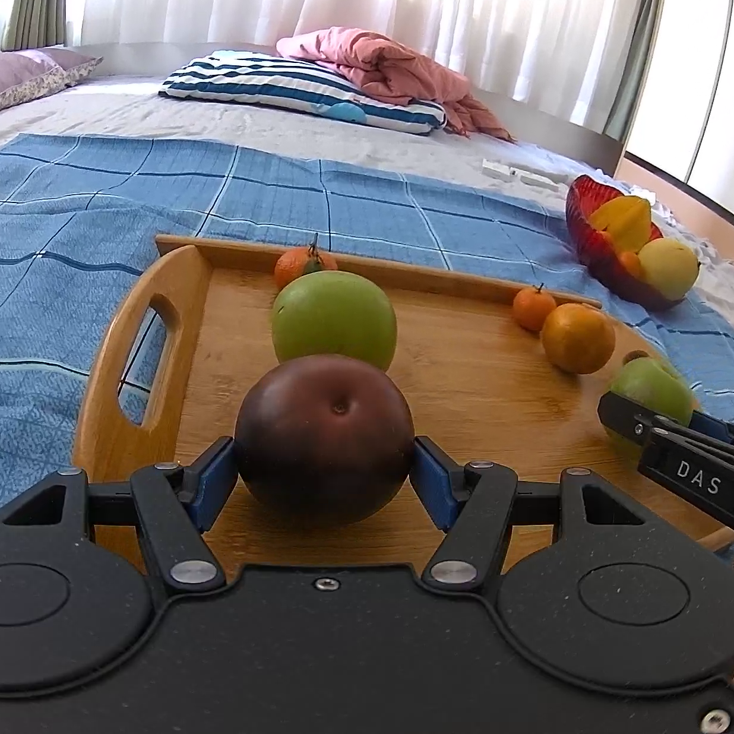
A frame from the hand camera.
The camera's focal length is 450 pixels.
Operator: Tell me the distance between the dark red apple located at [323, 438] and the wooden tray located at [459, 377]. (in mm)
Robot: about 150mm
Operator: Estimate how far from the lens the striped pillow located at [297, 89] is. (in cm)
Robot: about 91.2cm
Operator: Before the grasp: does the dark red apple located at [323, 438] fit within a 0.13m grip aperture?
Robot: yes
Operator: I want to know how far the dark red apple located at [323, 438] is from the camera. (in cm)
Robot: about 12.6cm
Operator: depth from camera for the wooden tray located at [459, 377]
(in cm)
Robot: about 25.3cm
